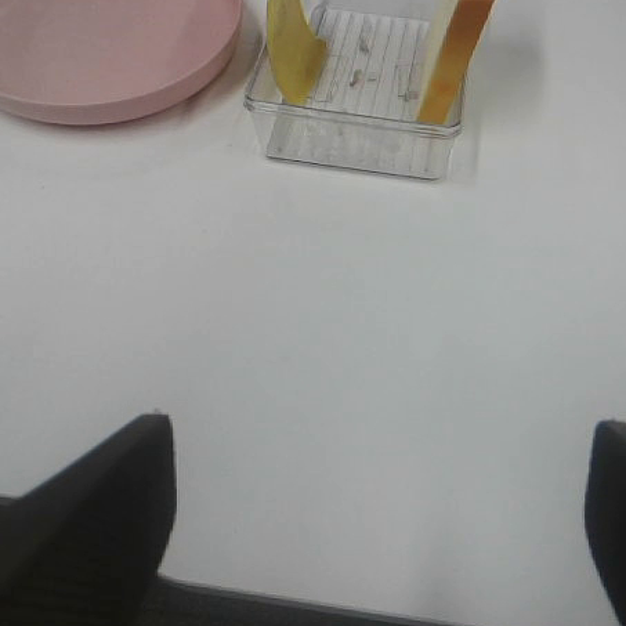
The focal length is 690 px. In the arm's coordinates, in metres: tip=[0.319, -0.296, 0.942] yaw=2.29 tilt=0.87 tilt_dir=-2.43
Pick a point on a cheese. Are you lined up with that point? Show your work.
Cheese: at (462, 15)
Going straight down, the gripper lands at: (376, 592)
Gap right in the picture ~ 0.049 m
Gap up in the picture ~ 0.297 m
Picture right, in the arm's axes = (cos(yaw), sin(yaw)) = (cos(2.29), sin(2.29)) = (-0.659, 0.752)
Picture up, in the arm's axes = (-sin(yaw), cos(yaw)) = (-0.752, -0.659)
Move = gap right * picture right + gap up * picture up = 0.049 * (-0.659, 0.752) + 0.297 * (-0.752, -0.659) = (-0.256, -0.159) m
New position = tip + move = (0.319, -0.296) + (-0.256, -0.159) = (0.063, -0.455) m
Length of the move = sqrt((-0.256)**2 + (-0.159)**2) = 0.301 m
Lined up (within 0.02 m)? 0.301 >= 0.02, so no
